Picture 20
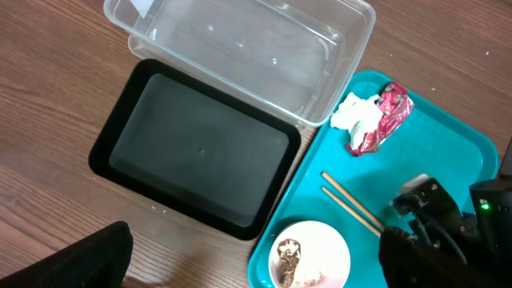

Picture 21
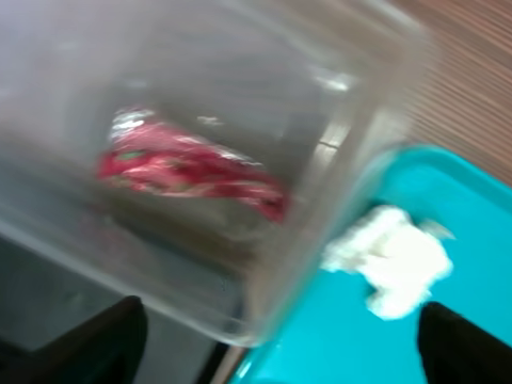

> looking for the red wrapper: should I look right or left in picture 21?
Left
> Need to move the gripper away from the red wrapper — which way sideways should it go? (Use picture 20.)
Left
